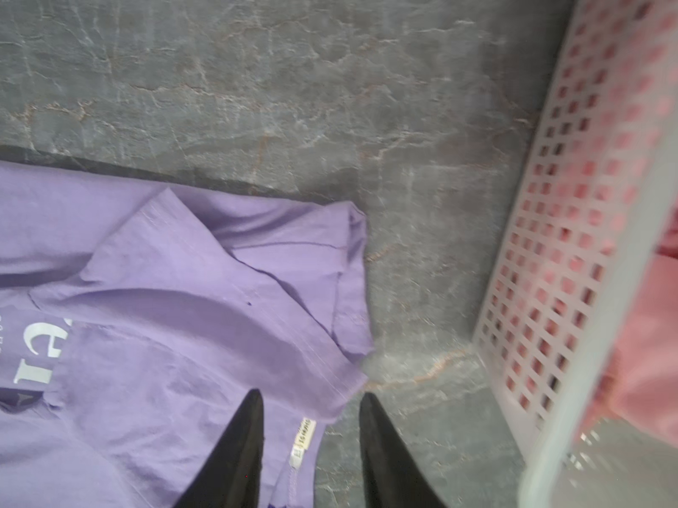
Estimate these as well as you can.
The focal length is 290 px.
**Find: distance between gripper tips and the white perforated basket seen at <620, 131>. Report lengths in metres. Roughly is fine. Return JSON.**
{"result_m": 0.17}

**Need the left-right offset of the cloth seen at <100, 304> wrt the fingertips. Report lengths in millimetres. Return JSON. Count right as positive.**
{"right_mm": -132}

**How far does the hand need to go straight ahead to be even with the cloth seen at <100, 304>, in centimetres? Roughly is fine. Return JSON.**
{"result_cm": 8}

